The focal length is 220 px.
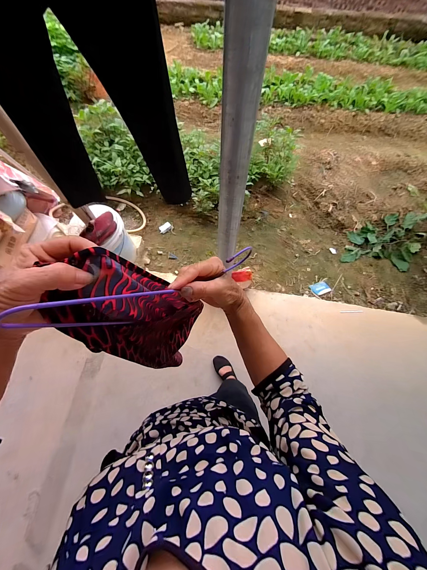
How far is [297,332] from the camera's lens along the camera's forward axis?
1.308 metres

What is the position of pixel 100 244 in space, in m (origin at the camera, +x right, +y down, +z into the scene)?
(-0.580, -0.210, 1.136)

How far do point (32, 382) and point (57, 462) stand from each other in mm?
417

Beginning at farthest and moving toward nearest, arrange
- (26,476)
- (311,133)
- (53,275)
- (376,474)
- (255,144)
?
(311,133) → (255,144) → (376,474) → (26,476) → (53,275)

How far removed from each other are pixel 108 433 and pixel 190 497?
115.0 cm

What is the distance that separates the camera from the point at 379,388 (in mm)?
1158

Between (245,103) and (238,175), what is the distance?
15.0 cm

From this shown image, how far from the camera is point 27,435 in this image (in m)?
1.093

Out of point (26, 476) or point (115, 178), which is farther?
point (115, 178)

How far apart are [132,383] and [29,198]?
1.550 metres

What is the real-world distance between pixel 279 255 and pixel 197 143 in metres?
1.145

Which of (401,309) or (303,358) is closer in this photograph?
(303,358)

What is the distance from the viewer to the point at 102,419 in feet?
3.683

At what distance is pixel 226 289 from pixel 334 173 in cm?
206.6

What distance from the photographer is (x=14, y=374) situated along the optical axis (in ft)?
3.950

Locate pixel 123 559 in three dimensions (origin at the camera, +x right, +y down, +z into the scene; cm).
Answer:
(-6.9, 21.0, 16.9)

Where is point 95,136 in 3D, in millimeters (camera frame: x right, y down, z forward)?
(-940, -1180, 1758)

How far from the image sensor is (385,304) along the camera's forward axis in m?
1.427

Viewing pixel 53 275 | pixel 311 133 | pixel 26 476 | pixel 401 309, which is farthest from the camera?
pixel 311 133

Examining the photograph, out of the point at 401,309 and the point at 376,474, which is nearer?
the point at 376,474

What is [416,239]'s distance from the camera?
158.8cm

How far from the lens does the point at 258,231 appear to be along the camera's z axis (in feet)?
5.765

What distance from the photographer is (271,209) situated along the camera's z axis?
1.771 m
